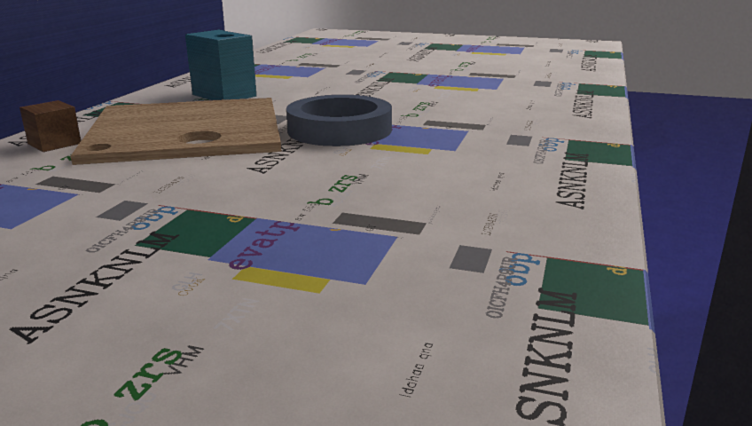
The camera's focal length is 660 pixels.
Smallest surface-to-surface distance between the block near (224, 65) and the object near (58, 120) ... 0.180 metres
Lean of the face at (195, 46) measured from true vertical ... 0 degrees
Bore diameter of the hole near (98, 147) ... 0.021 metres
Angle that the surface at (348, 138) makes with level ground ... 90 degrees
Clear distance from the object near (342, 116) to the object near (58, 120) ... 0.193 metres
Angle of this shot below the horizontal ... 24 degrees
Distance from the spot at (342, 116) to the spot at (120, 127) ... 0.221 metres
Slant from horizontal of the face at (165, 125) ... 0 degrees
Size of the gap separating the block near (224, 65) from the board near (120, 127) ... 0.018 metres
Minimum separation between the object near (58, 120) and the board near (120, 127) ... 0.005 metres
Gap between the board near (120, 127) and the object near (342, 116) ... 0.009 metres
